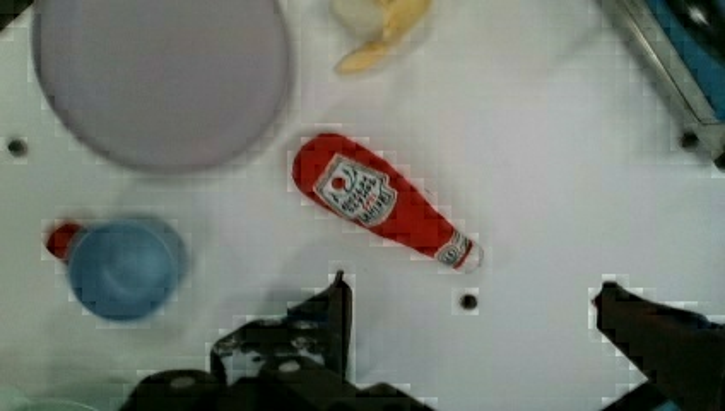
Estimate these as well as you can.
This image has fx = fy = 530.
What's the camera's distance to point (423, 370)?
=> 528 mm
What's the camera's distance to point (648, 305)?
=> 146 mm
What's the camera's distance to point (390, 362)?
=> 530 mm
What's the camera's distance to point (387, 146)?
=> 536 mm
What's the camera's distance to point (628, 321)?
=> 148 mm
